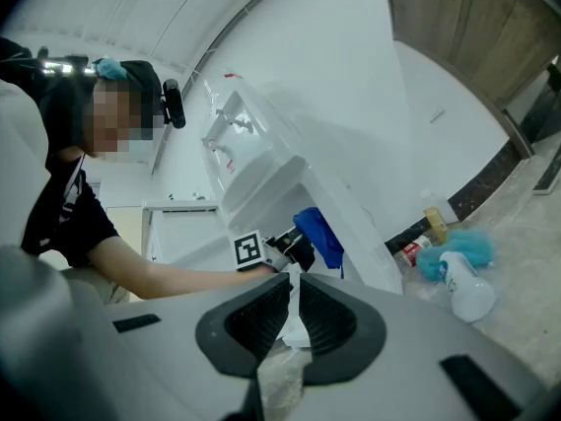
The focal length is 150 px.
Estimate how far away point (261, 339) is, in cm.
7.0
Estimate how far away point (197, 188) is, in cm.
121.4
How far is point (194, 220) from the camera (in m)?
0.812
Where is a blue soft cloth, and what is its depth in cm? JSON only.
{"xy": [319, 234], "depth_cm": 29.4}
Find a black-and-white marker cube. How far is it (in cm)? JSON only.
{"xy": [247, 248], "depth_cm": 27.5}
